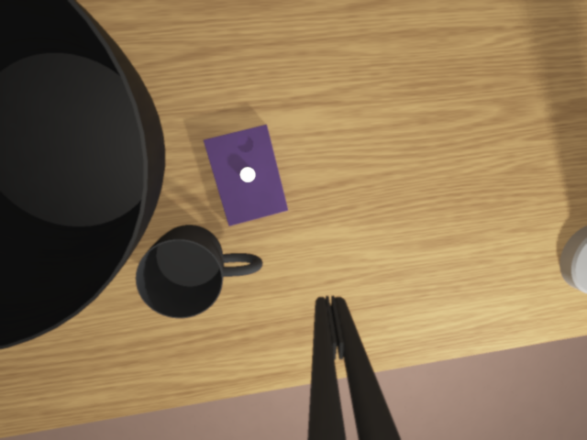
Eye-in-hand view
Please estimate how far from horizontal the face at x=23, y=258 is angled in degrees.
78°.
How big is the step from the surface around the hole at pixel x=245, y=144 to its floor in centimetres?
0.3 centimeters.
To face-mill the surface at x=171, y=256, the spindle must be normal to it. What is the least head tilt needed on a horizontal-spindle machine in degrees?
90°.
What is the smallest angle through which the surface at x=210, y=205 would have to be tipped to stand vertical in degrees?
90°.
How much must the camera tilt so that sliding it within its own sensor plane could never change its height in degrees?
16°.
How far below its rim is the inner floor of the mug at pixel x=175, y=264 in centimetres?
6.4 centimeters.
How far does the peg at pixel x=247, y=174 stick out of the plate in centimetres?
0.8 centimeters.
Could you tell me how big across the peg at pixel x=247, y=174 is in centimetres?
1.4 centimeters.
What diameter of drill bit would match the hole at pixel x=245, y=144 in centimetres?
1.6 centimeters.
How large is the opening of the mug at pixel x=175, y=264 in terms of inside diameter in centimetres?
7.4 centimeters.
